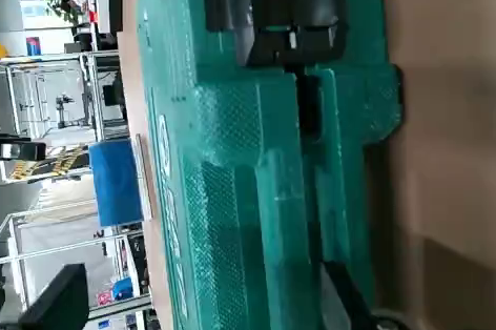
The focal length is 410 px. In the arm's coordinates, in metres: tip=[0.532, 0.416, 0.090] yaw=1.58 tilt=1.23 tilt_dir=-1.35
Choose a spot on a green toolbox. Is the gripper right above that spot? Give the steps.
Green toolbox: pixel (271, 81)
Going straight down, the gripper lands at: (391, 221)
Offset right in the picture ≈ -0.005 m
Offset up in the picture ≈ 0.068 m
Picture right, in the arm's axes = (cos(yaw), sin(yaw)) = (cos(1.58), sin(1.58)) = (-0.009, 1.000)
Picture up, in the arm's axes = (-sin(yaw), cos(yaw)) = (-1.000, -0.009)
Move = offset right × picture right + offset up × picture up = -0.005 × (-0.009, 1.000) + 0.068 × (-1.000, -0.009) = (-0.068, -0.006) m
New position = tip + move = (0.532, 0.416) + (-0.068, -0.006) = (0.464, 0.410) m
Distance to move = √((-0.068)² + (-0.006)²) = 0.068 m
Lined up (within 0.02 m)? 0.068 ≥ 0.02, so no
